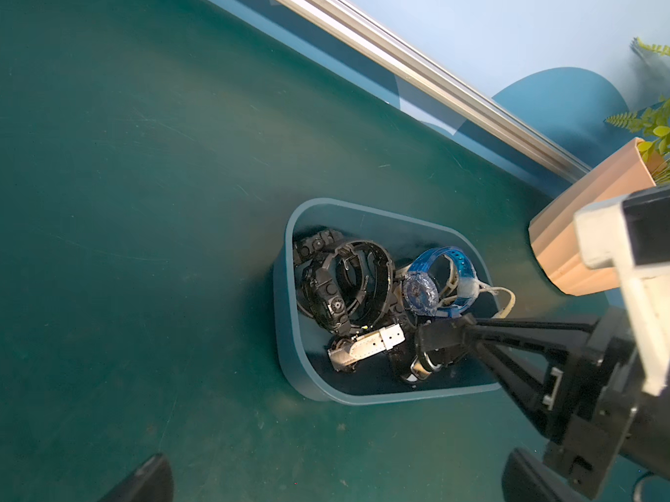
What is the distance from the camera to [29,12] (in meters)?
0.285

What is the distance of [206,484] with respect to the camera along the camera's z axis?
21.5 cm

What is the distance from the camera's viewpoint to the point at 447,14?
1.440 feet

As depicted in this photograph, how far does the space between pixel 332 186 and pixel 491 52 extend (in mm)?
316

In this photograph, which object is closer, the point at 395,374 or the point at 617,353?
the point at 617,353

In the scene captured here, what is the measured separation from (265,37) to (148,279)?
0.331 metres

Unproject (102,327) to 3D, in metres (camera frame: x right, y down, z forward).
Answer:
(-0.156, 0.048, 0.221)

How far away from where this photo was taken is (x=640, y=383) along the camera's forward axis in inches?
6.48

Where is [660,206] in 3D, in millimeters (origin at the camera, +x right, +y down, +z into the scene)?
(135, -17, 136)

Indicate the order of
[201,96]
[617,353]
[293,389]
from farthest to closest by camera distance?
[201,96]
[293,389]
[617,353]

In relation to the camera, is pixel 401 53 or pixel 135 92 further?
pixel 401 53

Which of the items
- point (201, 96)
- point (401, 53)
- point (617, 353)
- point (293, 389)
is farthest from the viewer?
point (401, 53)

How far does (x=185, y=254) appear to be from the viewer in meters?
0.267

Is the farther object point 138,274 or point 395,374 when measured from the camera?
point 395,374

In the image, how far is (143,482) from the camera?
0.077 metres

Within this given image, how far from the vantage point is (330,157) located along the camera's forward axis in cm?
39.6

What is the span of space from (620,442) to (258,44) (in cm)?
47.8

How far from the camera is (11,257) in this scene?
0.698ft

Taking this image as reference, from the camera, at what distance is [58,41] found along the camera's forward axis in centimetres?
28.7

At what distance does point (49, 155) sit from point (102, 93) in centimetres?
7.3

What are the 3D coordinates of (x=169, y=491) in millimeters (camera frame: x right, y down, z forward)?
(-45, 62, 89)

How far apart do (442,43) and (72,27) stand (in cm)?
42.5

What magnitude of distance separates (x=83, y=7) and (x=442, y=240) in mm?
407
